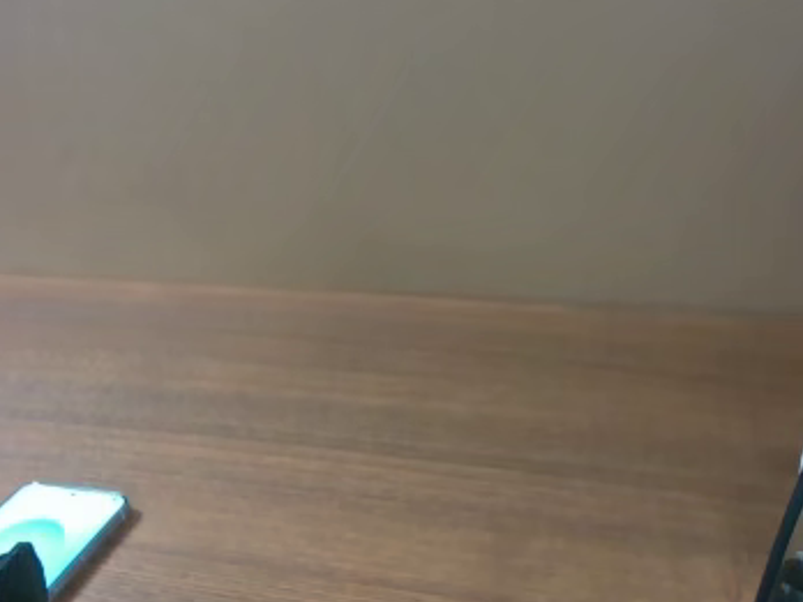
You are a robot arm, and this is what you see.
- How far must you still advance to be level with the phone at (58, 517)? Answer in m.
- 0.237 m forward.
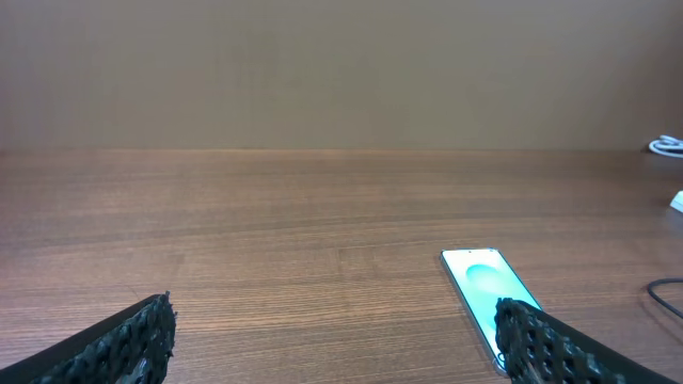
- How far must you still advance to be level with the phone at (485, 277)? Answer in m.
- 0.212 m forward.
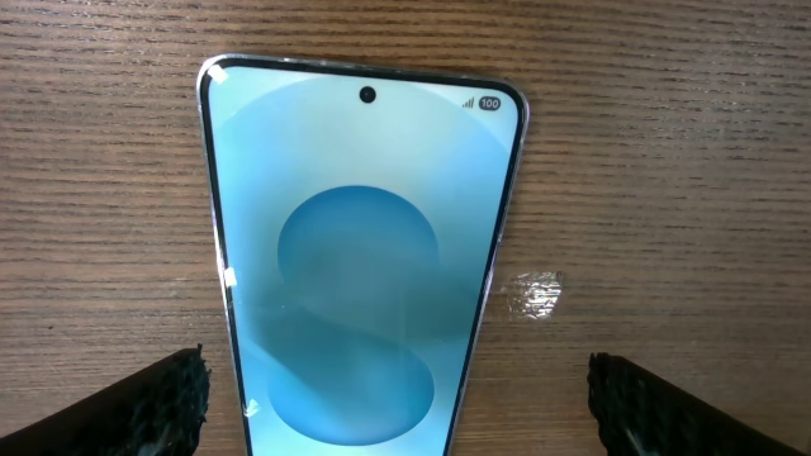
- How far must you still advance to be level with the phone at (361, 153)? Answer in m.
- 0.022 m forward.
